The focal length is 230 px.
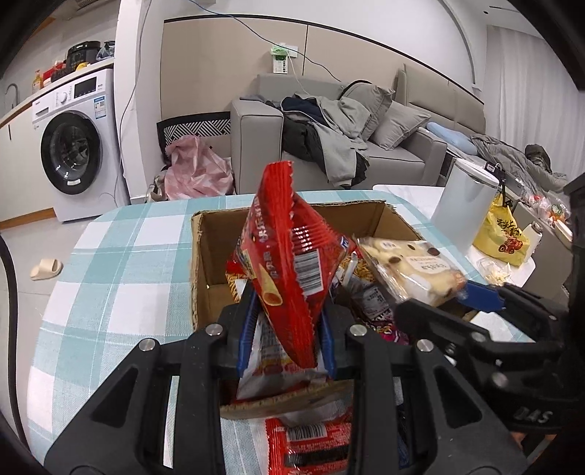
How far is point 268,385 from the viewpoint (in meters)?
0.112

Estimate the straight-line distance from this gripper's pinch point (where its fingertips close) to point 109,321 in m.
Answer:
0.290

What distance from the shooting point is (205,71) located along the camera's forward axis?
5.210ft

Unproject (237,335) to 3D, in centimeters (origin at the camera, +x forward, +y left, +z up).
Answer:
(7.8, 1.9, -4.1)

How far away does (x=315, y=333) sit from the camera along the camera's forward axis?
94 millimetres

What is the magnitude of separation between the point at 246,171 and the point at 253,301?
125.9 cm

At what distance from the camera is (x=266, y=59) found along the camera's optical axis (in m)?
1.669

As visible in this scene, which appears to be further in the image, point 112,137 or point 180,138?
point 180,138

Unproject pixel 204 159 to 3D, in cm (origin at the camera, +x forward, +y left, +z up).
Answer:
(180.7, 72.1, 60.8)

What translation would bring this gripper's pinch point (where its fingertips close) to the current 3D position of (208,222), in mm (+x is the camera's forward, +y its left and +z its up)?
(106, 86, 42)

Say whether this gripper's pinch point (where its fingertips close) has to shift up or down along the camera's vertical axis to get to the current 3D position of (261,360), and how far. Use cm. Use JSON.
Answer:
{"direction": "down", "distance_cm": 4.5}

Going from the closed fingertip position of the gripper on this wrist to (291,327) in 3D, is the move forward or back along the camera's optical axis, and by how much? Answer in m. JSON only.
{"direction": "back", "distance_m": 0.040}

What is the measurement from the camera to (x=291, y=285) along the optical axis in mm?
88

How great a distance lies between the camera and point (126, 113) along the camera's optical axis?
103.5cm

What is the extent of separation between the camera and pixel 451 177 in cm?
55.9

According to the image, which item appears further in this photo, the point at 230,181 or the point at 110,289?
the point at 230,181

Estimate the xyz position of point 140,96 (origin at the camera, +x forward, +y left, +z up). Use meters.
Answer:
(1.095, 0.997, 0.908)

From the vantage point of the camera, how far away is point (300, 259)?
0.295 ft

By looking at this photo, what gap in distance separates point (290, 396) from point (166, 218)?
17.48 inches

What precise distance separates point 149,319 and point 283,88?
6.808ft

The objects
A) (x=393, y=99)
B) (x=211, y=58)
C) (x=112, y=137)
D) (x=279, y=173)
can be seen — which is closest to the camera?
(x=279, y=173)

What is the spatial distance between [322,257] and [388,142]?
1.978 metres

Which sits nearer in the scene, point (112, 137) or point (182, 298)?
point (182, 298)

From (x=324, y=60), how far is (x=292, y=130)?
1309 mm

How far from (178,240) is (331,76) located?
2.283m

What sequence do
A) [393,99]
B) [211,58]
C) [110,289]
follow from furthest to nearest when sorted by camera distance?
[393,99], [211,58], [110,289]

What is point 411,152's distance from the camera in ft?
5.817
